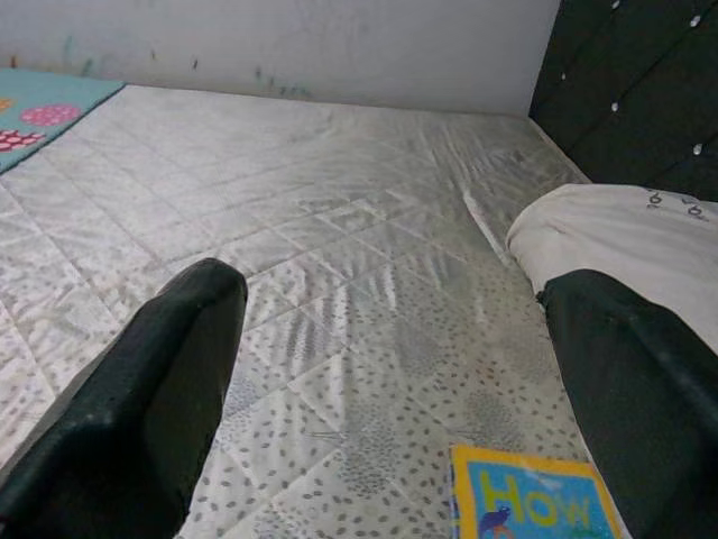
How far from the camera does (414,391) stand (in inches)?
15.15

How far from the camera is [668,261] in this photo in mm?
379

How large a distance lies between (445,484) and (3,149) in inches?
29.77

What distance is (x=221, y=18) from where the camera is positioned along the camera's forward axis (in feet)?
2.911

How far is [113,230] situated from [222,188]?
0.157 meters

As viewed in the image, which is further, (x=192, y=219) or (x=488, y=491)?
(x=192, y=219)

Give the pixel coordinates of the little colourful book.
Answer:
(536,500)

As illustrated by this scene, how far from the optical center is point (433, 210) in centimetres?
64.2

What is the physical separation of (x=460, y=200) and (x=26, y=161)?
0.634 metres

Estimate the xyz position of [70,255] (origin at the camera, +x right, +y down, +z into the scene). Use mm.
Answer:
(-318, -14, 492)

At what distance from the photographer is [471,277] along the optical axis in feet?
1.712

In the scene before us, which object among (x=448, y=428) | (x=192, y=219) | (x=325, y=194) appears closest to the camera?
(x=448, y=428)

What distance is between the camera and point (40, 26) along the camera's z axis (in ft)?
2.953

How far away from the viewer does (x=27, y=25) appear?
2.949ft

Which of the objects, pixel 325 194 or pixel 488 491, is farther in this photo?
pixel 325 194

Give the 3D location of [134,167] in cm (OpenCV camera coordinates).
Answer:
(-33.6, -14.8, 66.5)

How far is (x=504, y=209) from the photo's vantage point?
2.174 ft

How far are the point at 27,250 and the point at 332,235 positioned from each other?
0.336 m
